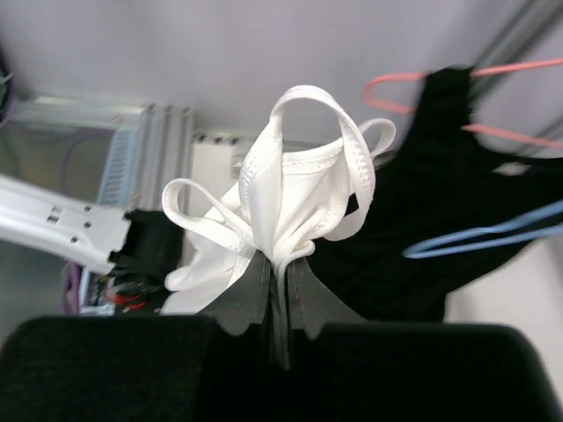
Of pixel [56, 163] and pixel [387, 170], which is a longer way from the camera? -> Pixel [56, 163]
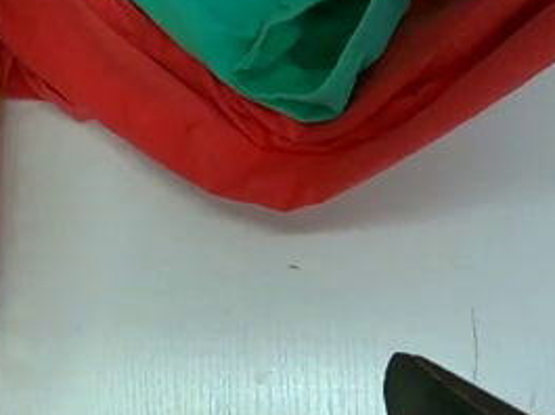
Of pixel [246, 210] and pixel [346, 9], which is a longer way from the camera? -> Pixel [246, 210]
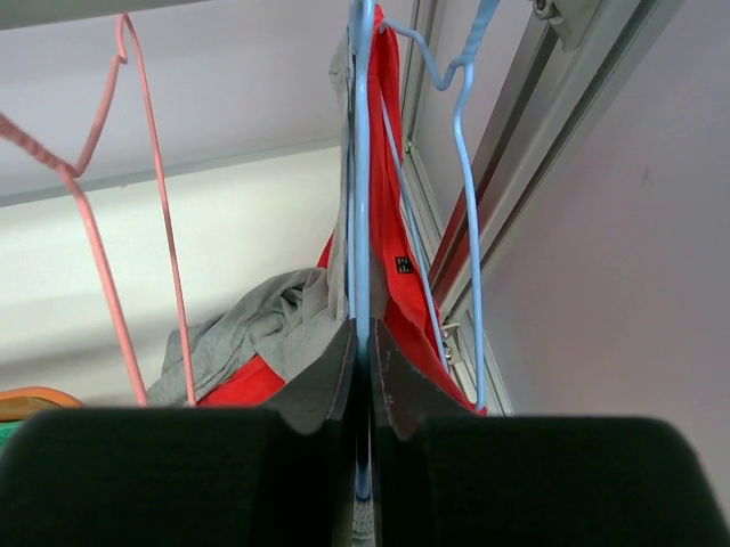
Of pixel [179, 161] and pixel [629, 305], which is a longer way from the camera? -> Pixel [179, 161]
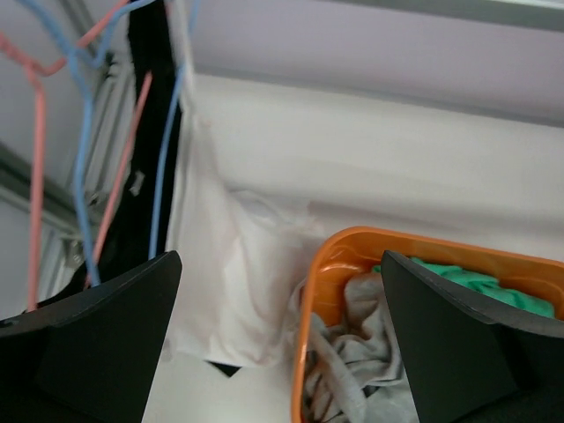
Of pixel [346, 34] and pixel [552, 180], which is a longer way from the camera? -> Pixel [552, 180]
